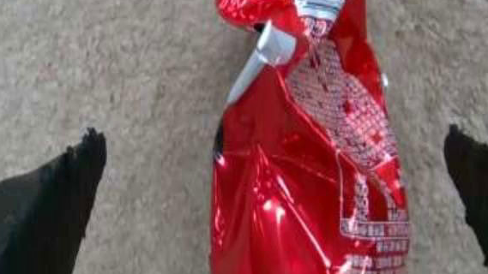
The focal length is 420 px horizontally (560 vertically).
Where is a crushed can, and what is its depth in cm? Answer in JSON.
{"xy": [304, 139], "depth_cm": 12.3}
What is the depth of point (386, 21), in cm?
19.7
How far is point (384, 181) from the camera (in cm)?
12.5
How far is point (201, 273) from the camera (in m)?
0.17
